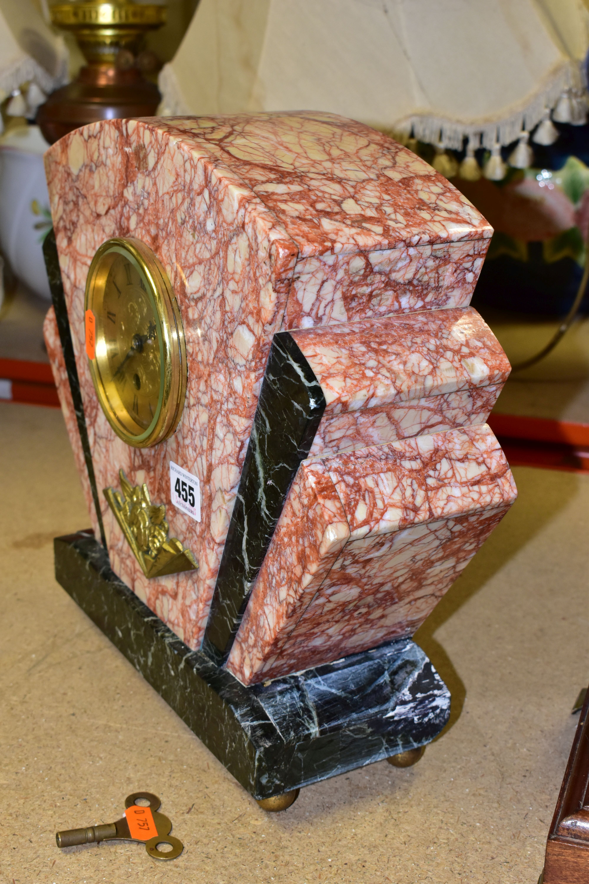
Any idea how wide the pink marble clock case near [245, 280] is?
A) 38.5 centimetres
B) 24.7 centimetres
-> B)
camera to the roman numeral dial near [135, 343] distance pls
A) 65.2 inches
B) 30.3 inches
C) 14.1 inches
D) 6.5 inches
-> B)
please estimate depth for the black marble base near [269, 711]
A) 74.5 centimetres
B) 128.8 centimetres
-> A)
